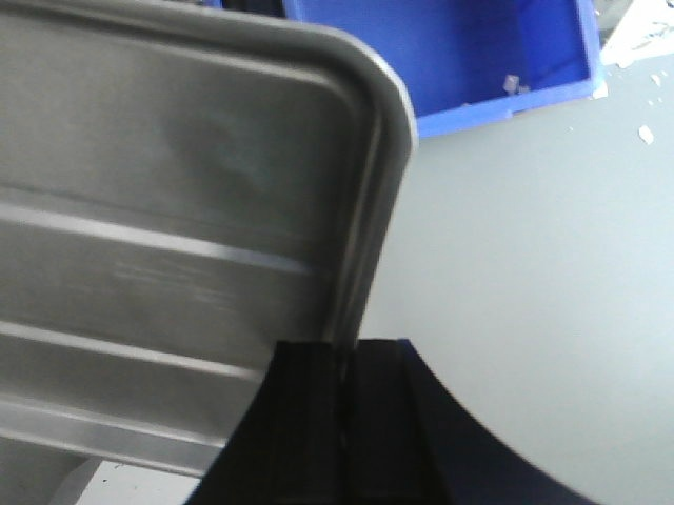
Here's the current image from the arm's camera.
distance camera the tray at column 159, row 157 -> about 116 millimetres
distance camera point column 122, row 312 -> about 144 millimetres
distance camera point column 71, row 108 -> about 113 millimetres
distance camera point column 28, row 406 -> about 170 millimetres
distance camera point column 61, row 69 -> about 109 millimetres
